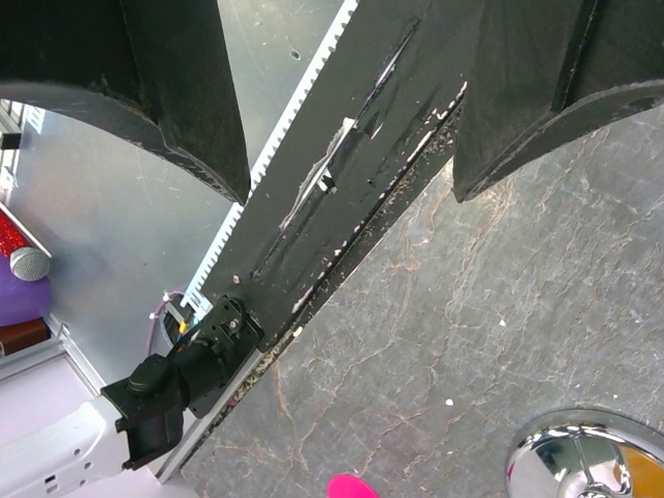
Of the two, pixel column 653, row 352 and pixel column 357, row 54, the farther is pixel column 357, row 54.
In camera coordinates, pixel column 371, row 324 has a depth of 0.437 metres.
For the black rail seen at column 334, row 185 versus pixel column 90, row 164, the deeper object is pixel column 90, row 164.
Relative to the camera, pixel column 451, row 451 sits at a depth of 0.425 metres.
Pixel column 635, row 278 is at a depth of 0.309 metres.
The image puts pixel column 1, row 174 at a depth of 0.752 metres.
